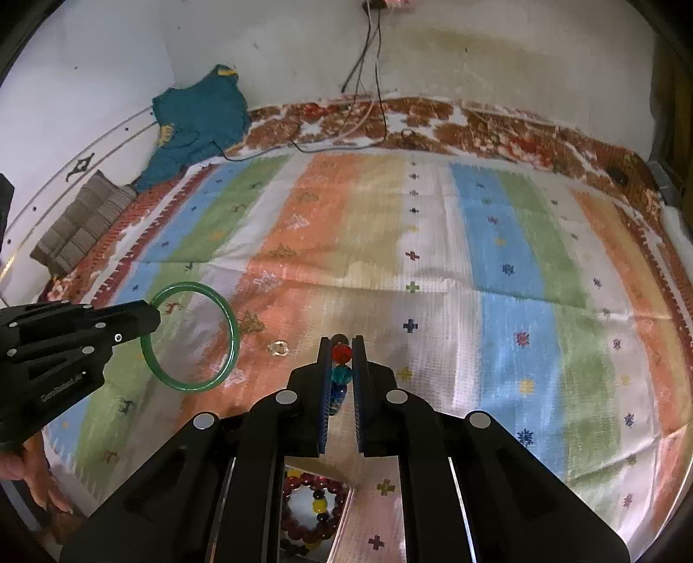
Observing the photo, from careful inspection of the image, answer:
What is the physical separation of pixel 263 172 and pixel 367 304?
44.0cm

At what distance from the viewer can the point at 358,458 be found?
20.6cm

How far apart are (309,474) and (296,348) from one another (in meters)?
0.139

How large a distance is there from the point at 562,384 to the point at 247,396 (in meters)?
0.357

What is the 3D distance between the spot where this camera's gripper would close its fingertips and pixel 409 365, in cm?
15.3

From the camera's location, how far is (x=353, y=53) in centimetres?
66.0

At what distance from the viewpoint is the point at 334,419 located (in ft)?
0.767

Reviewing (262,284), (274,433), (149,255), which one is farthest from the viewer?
(149,255)

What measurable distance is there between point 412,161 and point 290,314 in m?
0.438

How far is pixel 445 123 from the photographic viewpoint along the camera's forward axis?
2.135ft

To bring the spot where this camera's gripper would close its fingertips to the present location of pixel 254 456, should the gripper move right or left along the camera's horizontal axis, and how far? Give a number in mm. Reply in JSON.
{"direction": "left", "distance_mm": 24}

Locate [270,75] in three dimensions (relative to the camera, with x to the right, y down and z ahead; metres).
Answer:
(-0.292, -0.801, 0.768)

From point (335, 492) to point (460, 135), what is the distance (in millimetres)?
815

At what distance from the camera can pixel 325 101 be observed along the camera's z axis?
0.803 meters

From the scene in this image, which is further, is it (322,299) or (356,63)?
(356,63)

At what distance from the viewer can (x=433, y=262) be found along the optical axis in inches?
13.63

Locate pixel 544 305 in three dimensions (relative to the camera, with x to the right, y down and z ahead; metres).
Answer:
(0.261, 0.029, 0.280)

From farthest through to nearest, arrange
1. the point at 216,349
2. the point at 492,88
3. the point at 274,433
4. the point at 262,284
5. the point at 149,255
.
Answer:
the point at 492,88, the point at 149,255, the point at 262,284, the point at 216,349, the point at 274,433

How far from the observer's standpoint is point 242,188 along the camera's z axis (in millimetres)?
530

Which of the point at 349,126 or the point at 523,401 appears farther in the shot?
the point at 349,126

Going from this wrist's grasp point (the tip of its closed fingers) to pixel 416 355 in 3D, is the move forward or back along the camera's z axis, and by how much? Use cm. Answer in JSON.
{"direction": "forward", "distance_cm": 13.6}

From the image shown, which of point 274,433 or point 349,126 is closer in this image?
point 274,433

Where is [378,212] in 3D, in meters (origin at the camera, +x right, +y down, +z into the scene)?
(0.054, -0.116, 0.428)

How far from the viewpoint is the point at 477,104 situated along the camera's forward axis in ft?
2.200

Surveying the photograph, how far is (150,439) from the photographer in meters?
0.202

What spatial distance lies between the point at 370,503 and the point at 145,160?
47.80 inches

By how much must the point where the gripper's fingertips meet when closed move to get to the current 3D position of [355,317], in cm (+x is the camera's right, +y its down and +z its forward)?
(1.0, 0.3, 17.6)
